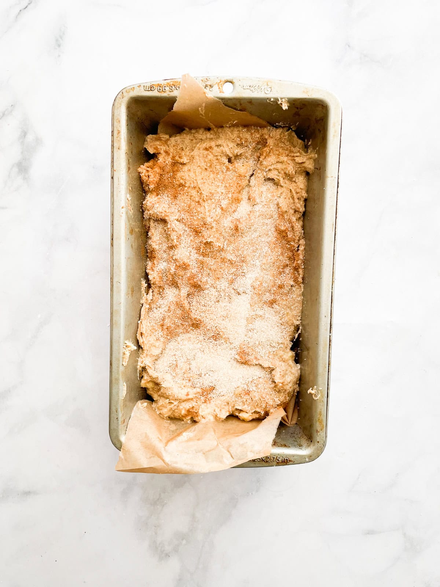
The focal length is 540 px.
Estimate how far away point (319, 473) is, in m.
0.415
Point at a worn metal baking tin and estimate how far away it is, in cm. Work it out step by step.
Position in the image: (318, 241)
Opposite edges: (212, 77), (253, 464)
Size in pixels = sqrt((253 - 212)^2 + (464 - 77)^2) = 389 px
Physical size: about 23.9 cm
Distance = focal length * physical size / size in pixels = 540 * 23.9 / 389 = 33.2 cm
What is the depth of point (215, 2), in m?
0.399
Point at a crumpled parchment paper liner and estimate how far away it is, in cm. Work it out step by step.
Position in the image: (180, 435)
Opposite edges: (195, 470), (201, 86)
Size in pixels = sqrt((201 - 195)^2 + (470 - 86)^2) = 384 px
Physical size: about 24.1 cm
Distance = focal length * physical size / size in pixels = 540 * 24.1 / 384 = 33.9 cm
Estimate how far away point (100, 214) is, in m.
0.409
